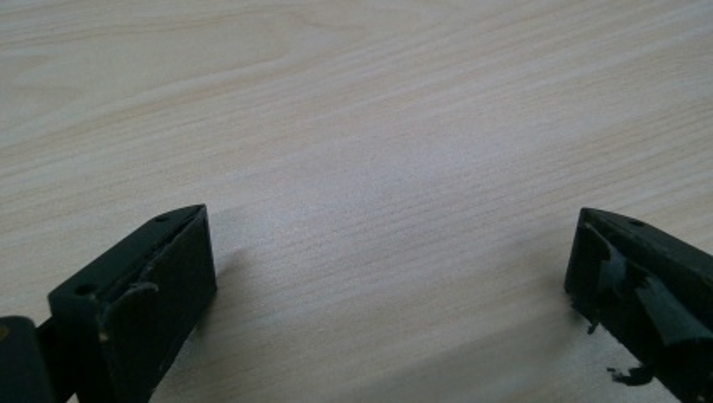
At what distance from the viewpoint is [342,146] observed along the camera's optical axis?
0.118 m

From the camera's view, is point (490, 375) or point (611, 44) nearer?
point (490, 375)

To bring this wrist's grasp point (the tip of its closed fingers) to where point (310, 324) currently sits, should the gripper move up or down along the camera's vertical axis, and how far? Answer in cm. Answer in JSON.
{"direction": "down", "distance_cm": 2.5}

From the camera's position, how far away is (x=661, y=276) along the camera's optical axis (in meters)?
0.063

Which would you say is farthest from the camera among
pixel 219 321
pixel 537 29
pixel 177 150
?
pixel 537 29

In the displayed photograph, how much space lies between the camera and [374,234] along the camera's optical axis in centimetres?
10.6

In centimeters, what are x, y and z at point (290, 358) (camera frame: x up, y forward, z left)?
(-4.0, 9.2, 1.7)

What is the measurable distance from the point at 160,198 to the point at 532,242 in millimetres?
111

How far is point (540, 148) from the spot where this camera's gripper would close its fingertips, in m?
0.056

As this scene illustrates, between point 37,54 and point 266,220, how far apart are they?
0.117 meters

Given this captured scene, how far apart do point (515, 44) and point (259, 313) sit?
130 millimetres

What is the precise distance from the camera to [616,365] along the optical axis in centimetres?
8.8

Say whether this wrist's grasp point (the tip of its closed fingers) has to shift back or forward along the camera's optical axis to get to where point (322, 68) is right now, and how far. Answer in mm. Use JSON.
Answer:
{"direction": "forward", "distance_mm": 19}

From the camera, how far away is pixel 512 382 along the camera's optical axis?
8.9cm

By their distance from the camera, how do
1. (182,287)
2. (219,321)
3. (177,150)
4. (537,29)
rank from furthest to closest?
(537,29) → (177,150) → (219,321) → (182,287)

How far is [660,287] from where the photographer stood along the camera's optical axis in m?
0.063

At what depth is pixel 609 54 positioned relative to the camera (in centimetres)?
13.4

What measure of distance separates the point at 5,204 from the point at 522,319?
0.154 m

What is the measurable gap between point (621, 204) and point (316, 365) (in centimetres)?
10.0

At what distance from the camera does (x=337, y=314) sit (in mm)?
96

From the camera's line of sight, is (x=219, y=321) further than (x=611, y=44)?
No

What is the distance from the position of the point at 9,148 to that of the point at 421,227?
136mm

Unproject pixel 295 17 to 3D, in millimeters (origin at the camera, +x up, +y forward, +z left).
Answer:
(73, 144, 24)

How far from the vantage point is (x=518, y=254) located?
0.337ft

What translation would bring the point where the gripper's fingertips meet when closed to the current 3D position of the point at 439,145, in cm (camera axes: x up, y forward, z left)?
(2.6, 0.5, -1.7)

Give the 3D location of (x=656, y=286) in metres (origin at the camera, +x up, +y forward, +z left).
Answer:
(-0.015, 0.064, -0.053)

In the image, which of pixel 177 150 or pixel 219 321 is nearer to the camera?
pixel 219 321
